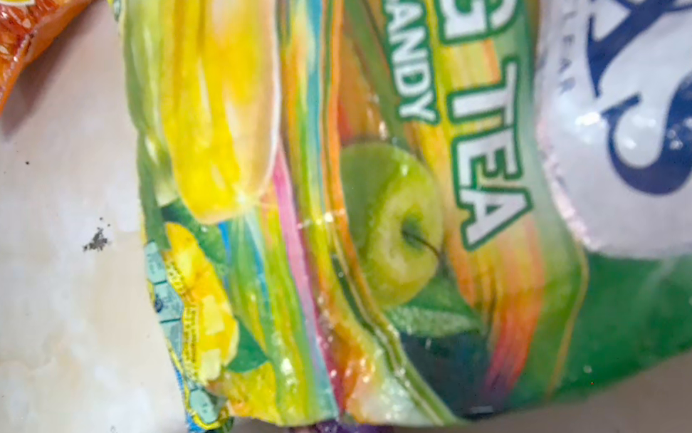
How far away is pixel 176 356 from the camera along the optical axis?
0.106 metres

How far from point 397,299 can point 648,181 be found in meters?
0.038

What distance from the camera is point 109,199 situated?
16.9 cm

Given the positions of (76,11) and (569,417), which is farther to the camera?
(76,11)

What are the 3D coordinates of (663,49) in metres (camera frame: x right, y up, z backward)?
(0.042, 0.021, -0.062)

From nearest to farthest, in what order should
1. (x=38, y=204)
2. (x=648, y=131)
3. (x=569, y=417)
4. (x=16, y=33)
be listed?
(x=648, y=131)
(x=569, y=417)
(x=16, y=33)
(x=38, y=204)

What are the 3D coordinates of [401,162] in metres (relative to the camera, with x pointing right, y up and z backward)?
(0.008, 0.007, -0.069)

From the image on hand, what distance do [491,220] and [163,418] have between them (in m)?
0.123

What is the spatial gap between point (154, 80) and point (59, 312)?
120 millimetres

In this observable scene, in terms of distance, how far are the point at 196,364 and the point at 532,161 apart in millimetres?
74

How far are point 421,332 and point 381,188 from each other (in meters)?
0.021

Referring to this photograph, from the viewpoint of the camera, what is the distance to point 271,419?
0.289ft

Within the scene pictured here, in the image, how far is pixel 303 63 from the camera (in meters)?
0.075

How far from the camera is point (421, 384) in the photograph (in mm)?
69

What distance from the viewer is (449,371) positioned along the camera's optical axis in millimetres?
67

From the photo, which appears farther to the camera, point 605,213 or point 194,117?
point 194,117

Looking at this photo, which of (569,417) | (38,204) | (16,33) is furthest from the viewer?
(38,204)

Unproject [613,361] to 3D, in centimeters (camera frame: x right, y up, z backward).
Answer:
(3.5, -1.8, -5.9)

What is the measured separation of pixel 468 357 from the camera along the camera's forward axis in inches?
2.64

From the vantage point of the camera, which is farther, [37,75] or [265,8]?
[37,75]

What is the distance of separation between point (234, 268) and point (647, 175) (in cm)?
6.6

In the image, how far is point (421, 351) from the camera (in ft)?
0.225

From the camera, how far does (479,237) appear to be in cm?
6.8
